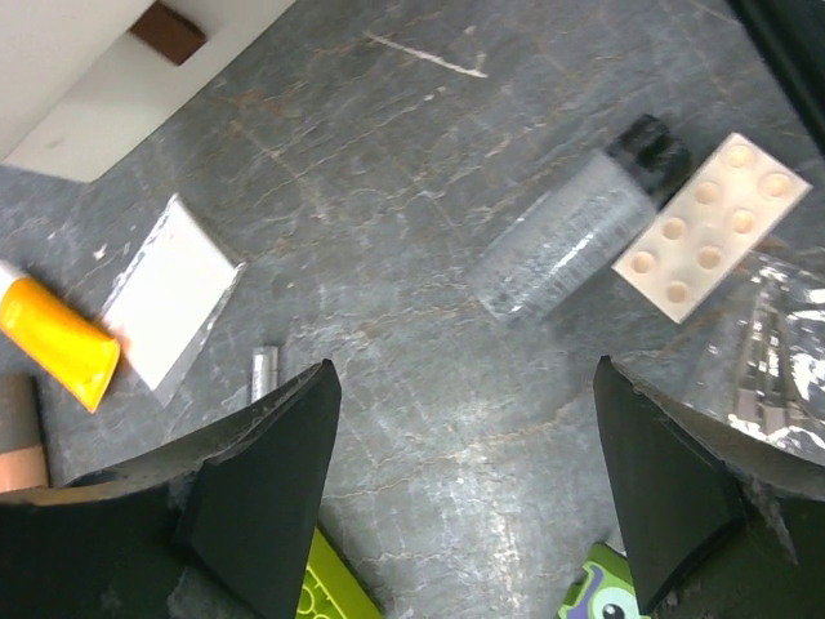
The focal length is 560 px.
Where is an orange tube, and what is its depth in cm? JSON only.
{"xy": [77, 353], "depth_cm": 31.8}
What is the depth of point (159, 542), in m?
0.064
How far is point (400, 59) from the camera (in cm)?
26.3
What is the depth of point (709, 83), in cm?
21.5
